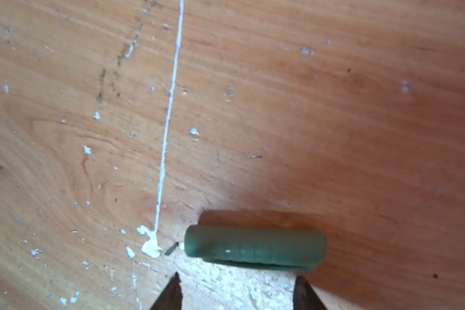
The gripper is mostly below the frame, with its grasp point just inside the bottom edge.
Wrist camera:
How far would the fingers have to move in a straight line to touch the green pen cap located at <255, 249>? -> Roughly 1.7 cm
